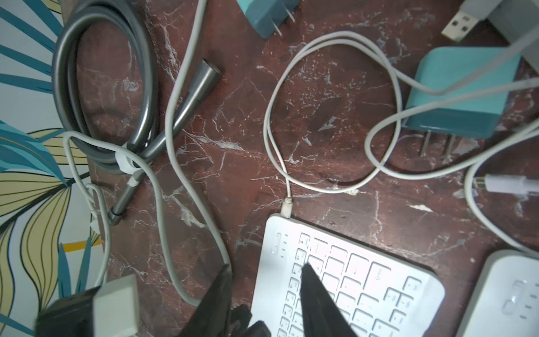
- How far do the arm's fingertips sit from the teal charger at <470, 118>?
1: 14.1 cm
2: 7.7 cm
- 1
- Find the depth of the white keyboard at <388, 295>.
1: 16.2 cm
2: 8.6 cm
- 1
- Distance and direction, both horizontal and vertical, from the gripper's aim to the white keyboard at <388, 295>?
1: 10.5 cm right, 7.7 cm down
2: 10.5 cm right, 7.7 cm up
3: 10.5 cm left, 7.7 cm up
4: 10.5 cm left, 7.7 cm down
- 1
